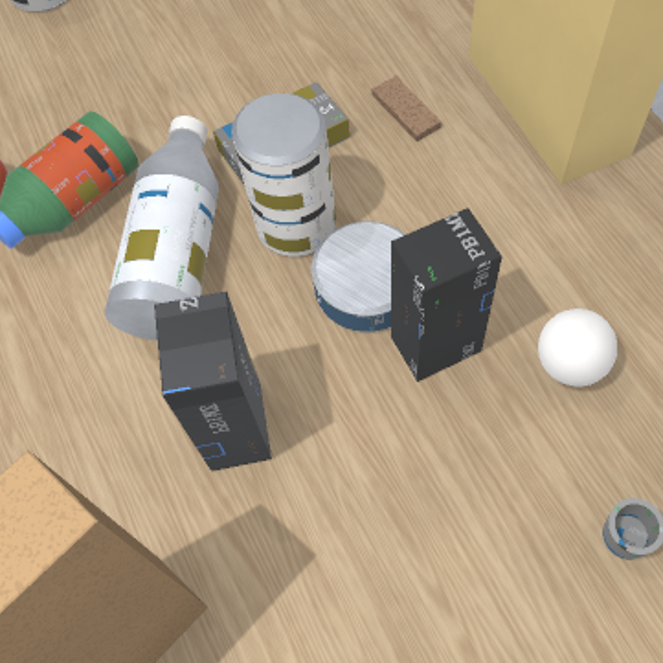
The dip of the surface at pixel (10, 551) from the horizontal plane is 0 degrees.
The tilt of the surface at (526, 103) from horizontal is 90 degrees.
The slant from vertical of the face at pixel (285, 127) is 90 degrees.
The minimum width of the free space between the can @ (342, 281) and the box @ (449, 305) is 0.7 cm.
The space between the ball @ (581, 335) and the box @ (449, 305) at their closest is 4.0 cm.
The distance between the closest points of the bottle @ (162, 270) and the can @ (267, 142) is 2.9 cm.
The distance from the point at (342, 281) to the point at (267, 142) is 11.6 cm.
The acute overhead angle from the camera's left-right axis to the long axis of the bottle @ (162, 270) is 86 degrees.
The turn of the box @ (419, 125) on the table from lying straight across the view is 56 degrees.
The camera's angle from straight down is 28 degrees.
